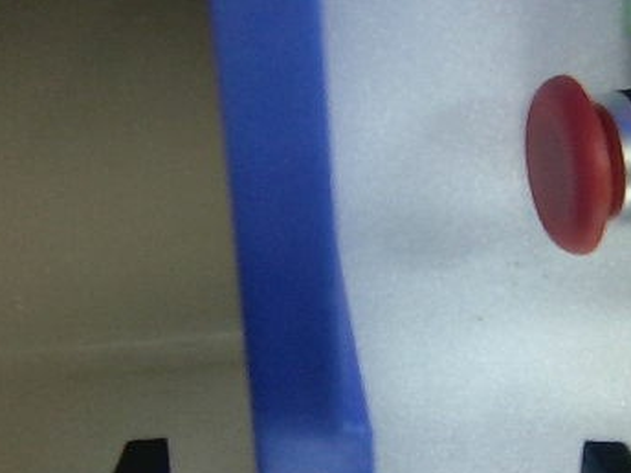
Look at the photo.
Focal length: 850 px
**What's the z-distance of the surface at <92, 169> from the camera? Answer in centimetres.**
~22.5 centimetres

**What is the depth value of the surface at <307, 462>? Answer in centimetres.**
~10.4 centimetres

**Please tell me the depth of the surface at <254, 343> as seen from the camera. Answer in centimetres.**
~9.8 centimetres

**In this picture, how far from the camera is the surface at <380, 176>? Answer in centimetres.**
~20.6 centimetres

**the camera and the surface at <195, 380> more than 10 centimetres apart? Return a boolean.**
true

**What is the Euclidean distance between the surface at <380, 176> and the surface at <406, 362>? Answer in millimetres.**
~50 millimetres

